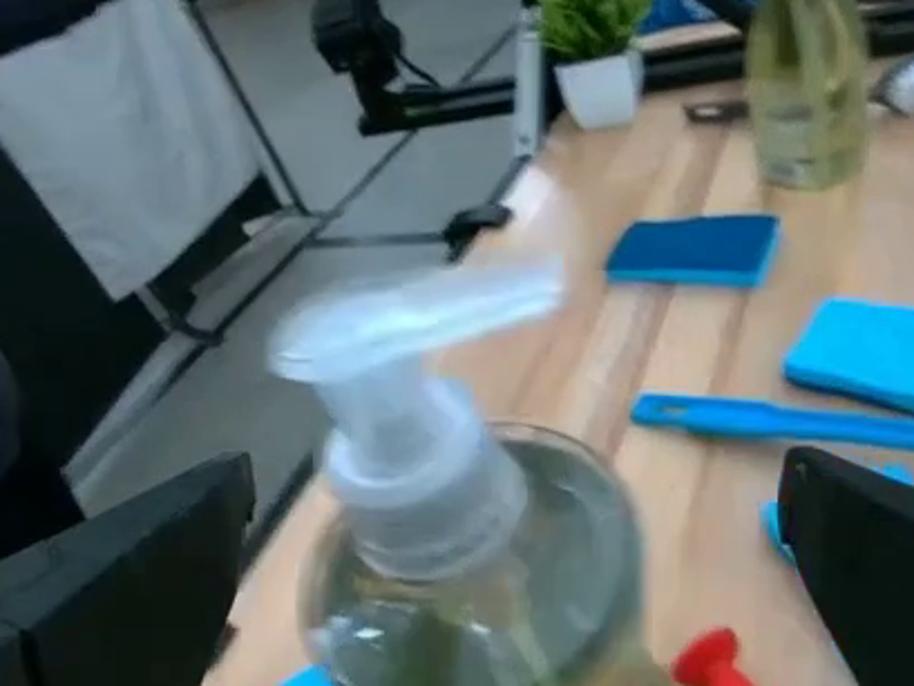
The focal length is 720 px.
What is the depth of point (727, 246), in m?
0.475
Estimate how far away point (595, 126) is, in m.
0.711
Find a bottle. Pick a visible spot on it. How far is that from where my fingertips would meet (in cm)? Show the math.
Where the fingertips would meet: at (510, 476), depth ~ 10.9 cm
Bottle: at (470, 599), depth ~ 11.3 cm
Ahead = object depth - fingertip depth = 11.3 - 10.9 = 0.4 cm
Right of the fingertips ~ -0.6 cm
Down from the fingertips ~ 2.0 cm
Straight-line distance = sqrt(ahead**2 + right**2 + down**2) = sqrt(0.4**2 + (-0.6)**2 + 2.0**2) = 2.1 cm
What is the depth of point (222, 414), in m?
2.053
